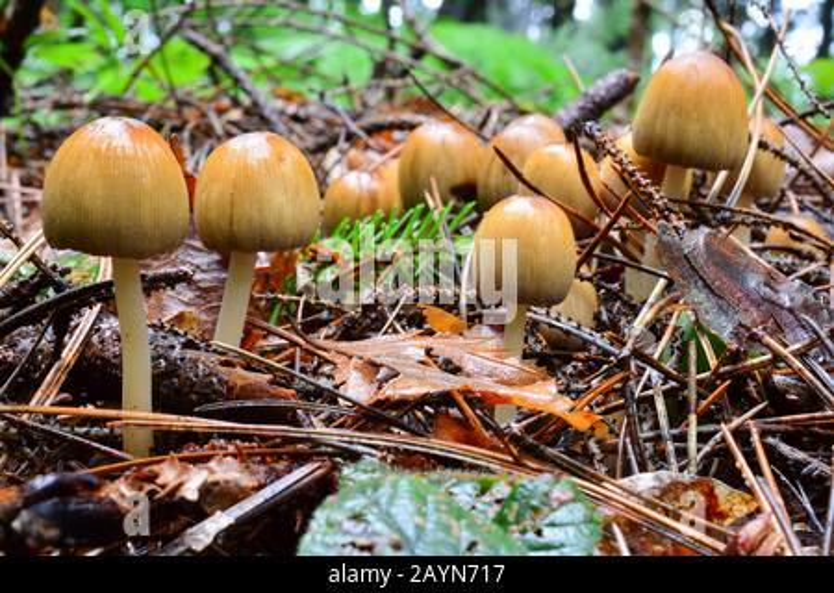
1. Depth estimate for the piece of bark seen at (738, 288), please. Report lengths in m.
0.271 metres or so.
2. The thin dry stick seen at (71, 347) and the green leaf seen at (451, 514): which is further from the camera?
The thin dry stick.
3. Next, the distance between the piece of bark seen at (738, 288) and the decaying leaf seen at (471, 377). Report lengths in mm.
About 61 millimetres.
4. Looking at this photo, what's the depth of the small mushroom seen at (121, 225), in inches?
About 8.9 inches.
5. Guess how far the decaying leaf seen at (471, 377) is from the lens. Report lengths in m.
0.257 metres.
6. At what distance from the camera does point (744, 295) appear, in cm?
27.0 centimetres, roughly.
